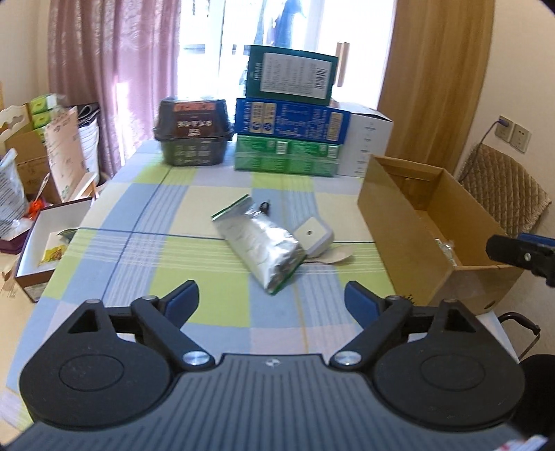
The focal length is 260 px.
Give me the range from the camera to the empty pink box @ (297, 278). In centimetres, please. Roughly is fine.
not in this picture
